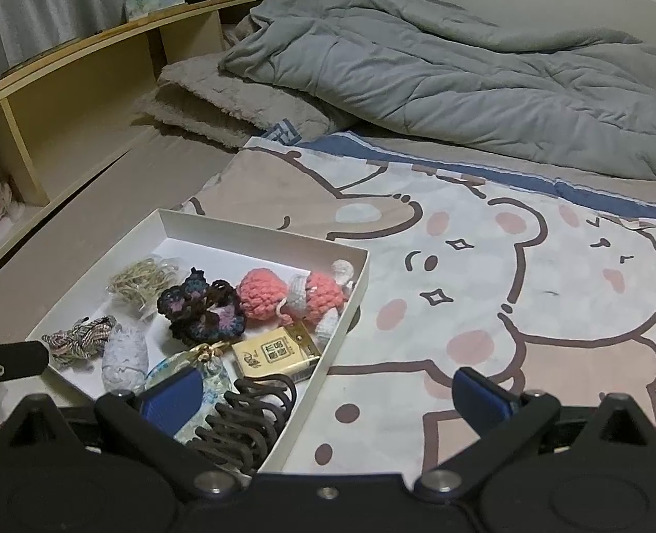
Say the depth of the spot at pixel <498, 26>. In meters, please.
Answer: about 0.874 meters
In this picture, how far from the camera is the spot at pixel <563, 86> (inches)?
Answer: about 28.2 inches
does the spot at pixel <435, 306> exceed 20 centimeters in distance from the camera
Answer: yes
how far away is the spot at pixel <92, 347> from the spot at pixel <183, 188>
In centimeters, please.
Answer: about 39.6 centimeters
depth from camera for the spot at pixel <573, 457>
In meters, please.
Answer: about 0.054 meters
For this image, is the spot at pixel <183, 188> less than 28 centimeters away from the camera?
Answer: no
